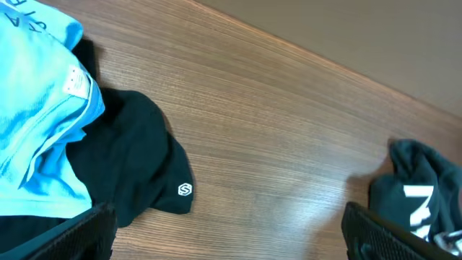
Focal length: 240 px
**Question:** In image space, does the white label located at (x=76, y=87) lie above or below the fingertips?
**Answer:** In the camera image, the white label located at (x=76, y=87) is above the fingertips.

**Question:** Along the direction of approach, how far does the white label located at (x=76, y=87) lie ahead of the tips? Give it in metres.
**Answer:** It's 0.150 m.

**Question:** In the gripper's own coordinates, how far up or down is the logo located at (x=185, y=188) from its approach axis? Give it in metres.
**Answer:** Move the gripper 0.135 m down.

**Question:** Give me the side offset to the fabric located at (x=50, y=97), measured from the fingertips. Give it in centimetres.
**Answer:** Close to 17.0 cm to the left.

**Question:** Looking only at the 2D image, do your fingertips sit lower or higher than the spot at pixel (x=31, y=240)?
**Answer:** The fingertips are higher in the 2D image.

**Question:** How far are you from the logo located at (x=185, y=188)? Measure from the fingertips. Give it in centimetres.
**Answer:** Around 23.2 cm to the logo located at (x=185, y=188).

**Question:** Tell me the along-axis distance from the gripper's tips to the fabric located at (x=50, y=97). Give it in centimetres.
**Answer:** 13.9 cm forward.

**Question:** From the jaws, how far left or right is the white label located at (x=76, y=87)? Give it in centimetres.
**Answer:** Roughly 15.1 cm to the left.

